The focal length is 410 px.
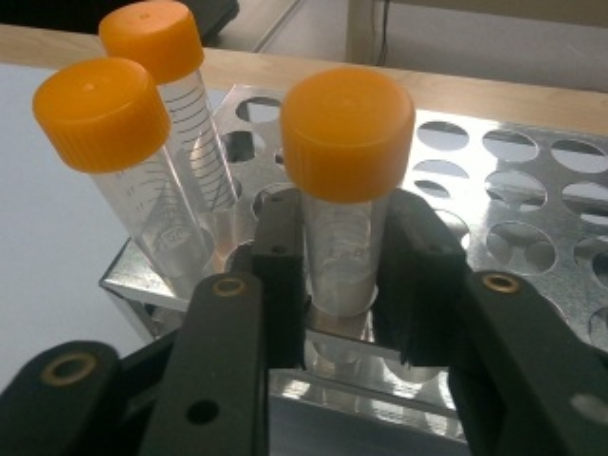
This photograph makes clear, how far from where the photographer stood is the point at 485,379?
6.9 centimetres

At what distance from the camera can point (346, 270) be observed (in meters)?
0.08

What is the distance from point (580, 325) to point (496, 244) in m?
0.03

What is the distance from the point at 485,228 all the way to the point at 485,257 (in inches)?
0.71

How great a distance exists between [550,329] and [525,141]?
0.11 m

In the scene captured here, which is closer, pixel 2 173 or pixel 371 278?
pixel 371 278

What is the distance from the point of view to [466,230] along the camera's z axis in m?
0.12

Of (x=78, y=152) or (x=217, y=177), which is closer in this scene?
(x=78, y=152)

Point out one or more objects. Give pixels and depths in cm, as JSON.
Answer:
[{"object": "metal rack", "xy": [574, 219], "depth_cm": 12.1}]

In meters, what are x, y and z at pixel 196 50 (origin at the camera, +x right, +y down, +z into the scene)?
(-0.024, -0.040, 0.094)

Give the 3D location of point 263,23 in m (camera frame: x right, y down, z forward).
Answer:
(-0.195, -0.980, 1.978)

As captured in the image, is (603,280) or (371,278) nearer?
(371,278)

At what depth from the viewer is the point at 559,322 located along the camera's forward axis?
62 mm

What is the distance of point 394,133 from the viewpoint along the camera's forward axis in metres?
0.05

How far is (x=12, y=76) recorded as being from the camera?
32.9 centimetres

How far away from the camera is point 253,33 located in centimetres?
191.6

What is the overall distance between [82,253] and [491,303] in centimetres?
20.4

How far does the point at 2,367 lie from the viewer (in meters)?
0.17
